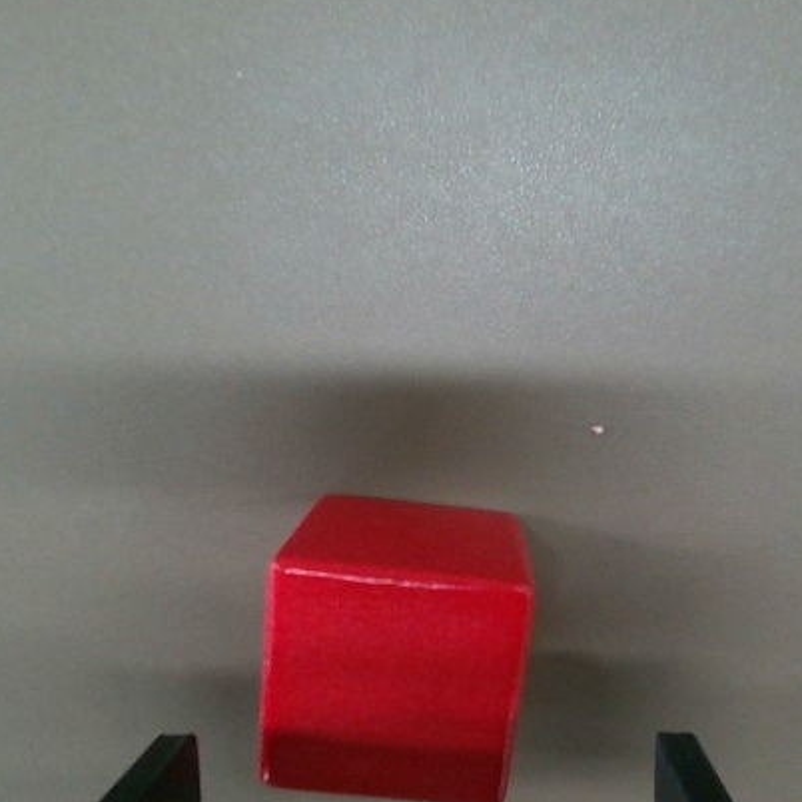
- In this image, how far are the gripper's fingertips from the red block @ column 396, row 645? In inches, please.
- 1.3 in
